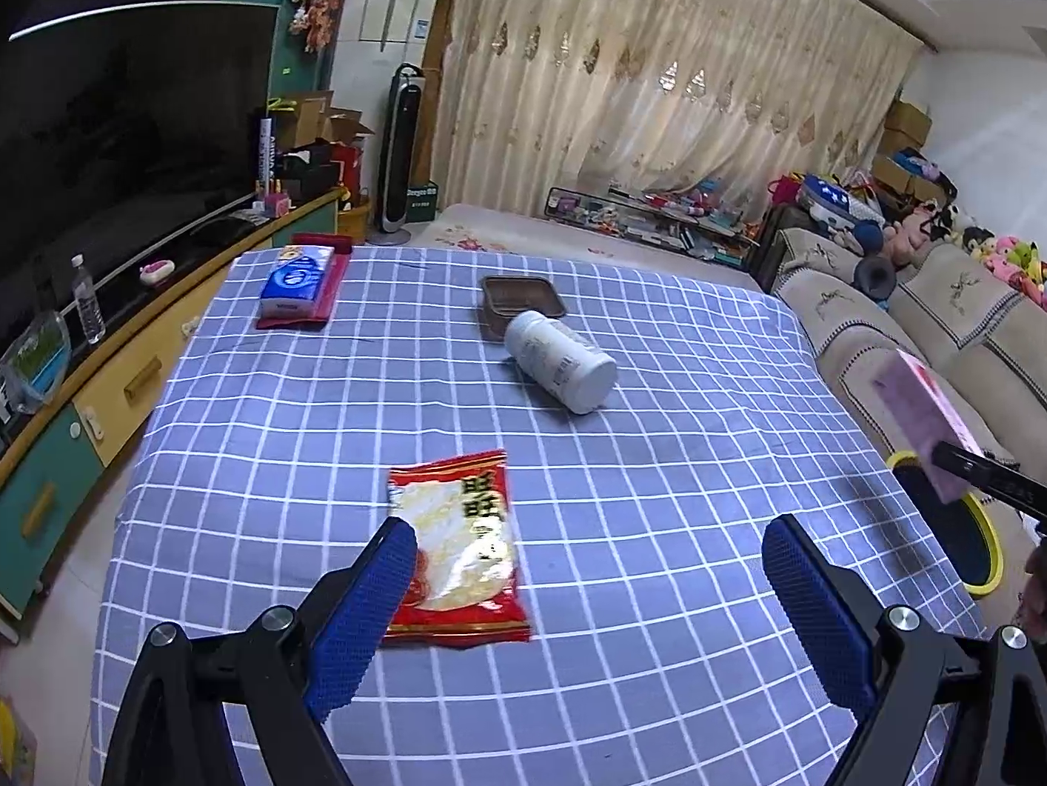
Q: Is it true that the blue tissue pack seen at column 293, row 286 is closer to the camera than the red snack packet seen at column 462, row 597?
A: no
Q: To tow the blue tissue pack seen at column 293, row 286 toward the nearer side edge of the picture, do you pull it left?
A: yes
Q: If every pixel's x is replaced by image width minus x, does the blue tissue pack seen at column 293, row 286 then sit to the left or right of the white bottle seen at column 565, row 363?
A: right
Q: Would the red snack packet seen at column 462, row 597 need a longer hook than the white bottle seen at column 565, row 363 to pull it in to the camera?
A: no
